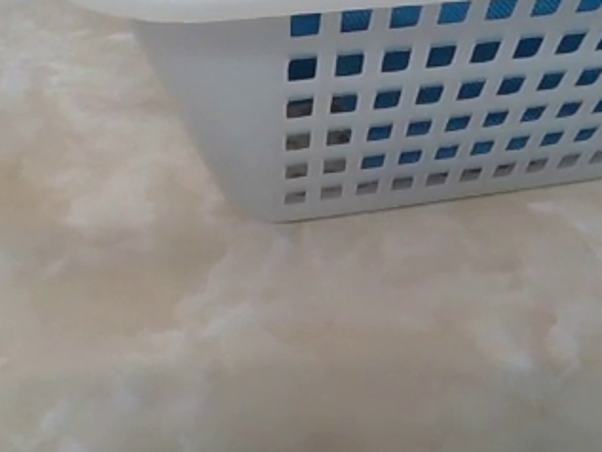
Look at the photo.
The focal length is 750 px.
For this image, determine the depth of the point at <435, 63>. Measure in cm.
Roughly 17.0 cm.

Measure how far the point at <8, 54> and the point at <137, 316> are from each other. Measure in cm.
Approximately 14.1 cm.

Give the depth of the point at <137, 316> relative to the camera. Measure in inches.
Its depth is about 8.3 in.

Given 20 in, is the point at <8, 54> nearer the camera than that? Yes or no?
yes

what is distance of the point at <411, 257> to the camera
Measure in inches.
Around 8.8 in.

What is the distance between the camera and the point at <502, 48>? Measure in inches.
The point at <502, 48> sits about 6.6 in away.

